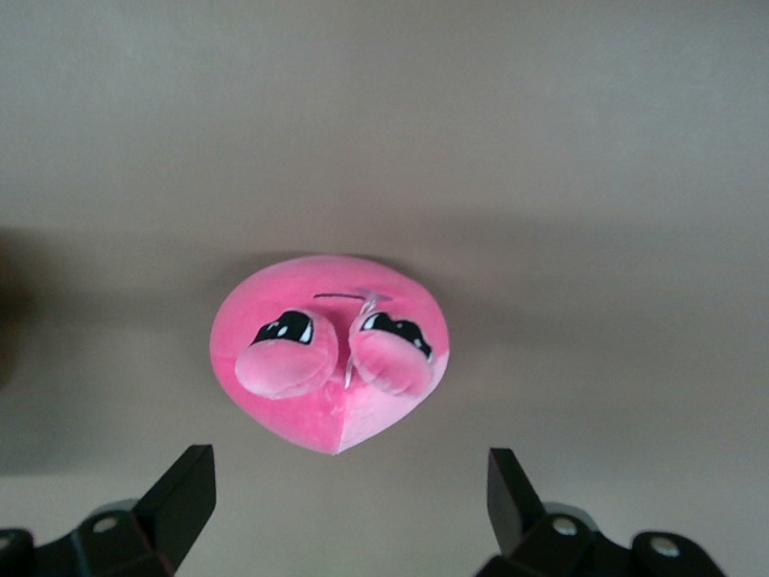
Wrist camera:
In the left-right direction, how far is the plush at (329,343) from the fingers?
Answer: Roughly 2.0 cm left.
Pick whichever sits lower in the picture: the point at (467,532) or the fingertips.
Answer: The point at (467,532) is lower in the picture.
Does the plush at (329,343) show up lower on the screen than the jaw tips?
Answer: No.
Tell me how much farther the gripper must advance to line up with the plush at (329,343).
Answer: 9.8 cm along the approach axis.
